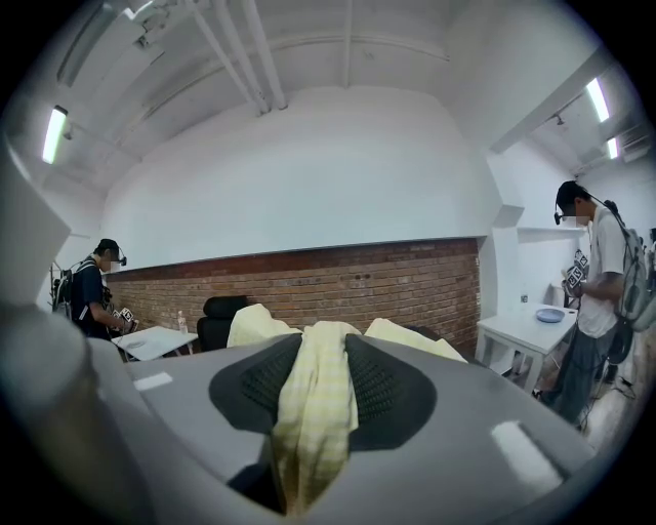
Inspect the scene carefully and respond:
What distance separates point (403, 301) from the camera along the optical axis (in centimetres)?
110.8

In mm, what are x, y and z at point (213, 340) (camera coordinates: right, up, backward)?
(-863, -614, -939)

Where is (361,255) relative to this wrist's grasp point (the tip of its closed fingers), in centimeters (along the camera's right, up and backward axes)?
(26.0, 8.5, -102.8)

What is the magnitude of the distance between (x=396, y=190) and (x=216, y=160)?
1549mm

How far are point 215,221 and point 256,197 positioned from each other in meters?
0.392

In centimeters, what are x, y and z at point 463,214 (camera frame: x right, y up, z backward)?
(109.7, 36.5, -97.8)

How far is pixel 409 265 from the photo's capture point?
1117 mm

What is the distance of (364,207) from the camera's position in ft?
3.333

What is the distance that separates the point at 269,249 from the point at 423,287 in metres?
1.207

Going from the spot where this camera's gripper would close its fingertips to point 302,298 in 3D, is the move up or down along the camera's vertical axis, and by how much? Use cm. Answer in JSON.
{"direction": "down", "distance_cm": 23.9}

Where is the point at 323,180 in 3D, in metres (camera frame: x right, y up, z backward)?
(-0.029, 0.566, -1.032)

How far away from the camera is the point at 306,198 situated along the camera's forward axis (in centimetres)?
103.1

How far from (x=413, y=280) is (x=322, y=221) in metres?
0.825

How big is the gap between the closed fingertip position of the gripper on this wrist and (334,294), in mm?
1046

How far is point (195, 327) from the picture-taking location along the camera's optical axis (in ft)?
3.781

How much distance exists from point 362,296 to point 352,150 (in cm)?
112.6

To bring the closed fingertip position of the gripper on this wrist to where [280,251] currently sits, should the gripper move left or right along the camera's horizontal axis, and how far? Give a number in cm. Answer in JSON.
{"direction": "left", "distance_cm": 31.7}

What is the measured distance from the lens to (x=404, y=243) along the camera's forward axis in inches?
44.22

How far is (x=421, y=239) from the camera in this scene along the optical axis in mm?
1011

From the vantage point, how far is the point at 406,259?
1120 millimetres

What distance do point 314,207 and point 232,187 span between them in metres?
0.705

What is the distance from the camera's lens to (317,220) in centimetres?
102.4
